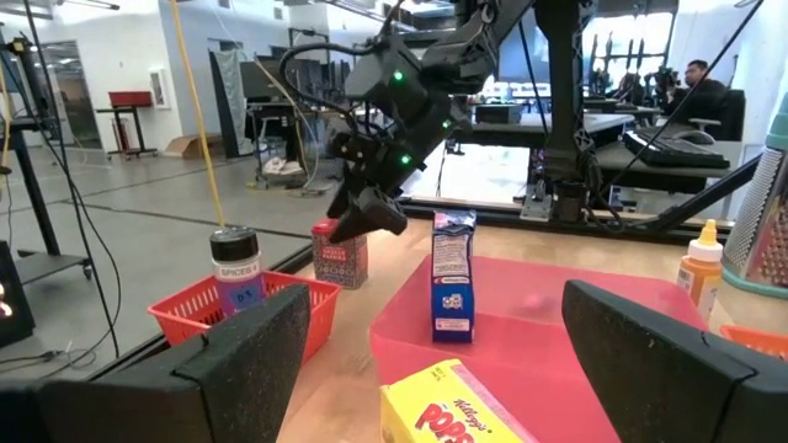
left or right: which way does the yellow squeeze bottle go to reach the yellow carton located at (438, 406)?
left
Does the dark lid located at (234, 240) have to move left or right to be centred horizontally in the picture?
right
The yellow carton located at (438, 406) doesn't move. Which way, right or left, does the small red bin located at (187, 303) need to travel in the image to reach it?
right
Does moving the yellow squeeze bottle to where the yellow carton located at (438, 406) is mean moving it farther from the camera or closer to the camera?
closer
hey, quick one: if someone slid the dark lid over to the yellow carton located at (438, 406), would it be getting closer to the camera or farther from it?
closer
